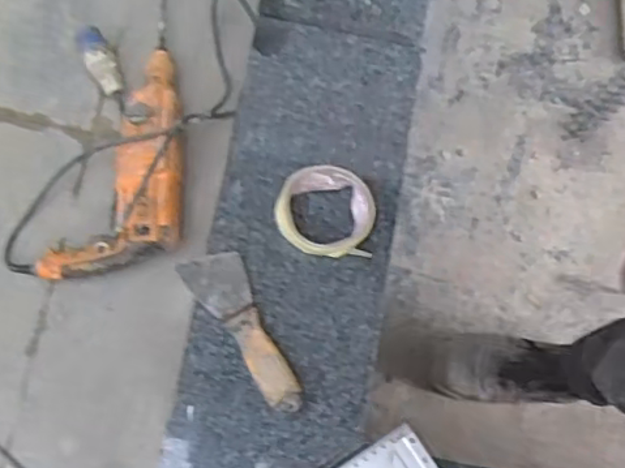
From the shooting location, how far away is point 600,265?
1412mm

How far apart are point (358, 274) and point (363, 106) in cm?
17.9

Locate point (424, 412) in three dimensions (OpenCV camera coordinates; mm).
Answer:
(192, 310, 1281)

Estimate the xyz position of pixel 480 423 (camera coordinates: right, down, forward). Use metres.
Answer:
(0.289, 0.329, 1.289)

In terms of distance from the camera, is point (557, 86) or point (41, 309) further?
point (557, 86)

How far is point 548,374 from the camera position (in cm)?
122.1

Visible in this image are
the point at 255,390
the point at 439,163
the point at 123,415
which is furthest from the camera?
the point at 439,163

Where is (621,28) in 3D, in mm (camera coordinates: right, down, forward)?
(618, -408, 1602)

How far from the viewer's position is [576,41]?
1585mm

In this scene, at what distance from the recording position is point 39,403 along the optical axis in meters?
1.057

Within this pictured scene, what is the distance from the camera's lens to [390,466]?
2.165 ft

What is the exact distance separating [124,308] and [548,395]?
694 millimetres

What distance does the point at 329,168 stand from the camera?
73.2 centimetres

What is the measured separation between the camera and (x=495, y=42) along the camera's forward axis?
1561 mm

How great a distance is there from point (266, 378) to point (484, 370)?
2.146ft

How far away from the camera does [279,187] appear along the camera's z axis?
743 millimetres

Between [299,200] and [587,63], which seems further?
[587,63]

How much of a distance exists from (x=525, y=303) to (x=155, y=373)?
27.21 inches

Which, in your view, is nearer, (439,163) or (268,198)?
(268,198)

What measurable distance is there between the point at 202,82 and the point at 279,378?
2.228 feet

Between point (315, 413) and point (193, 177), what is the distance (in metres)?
0.587

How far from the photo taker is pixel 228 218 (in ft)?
2.394

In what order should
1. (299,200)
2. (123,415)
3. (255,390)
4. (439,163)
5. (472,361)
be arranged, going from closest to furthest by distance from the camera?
1. (255,390)
2. (299,200)
3. (123,415)
4. (472,361)
5. (439,163)
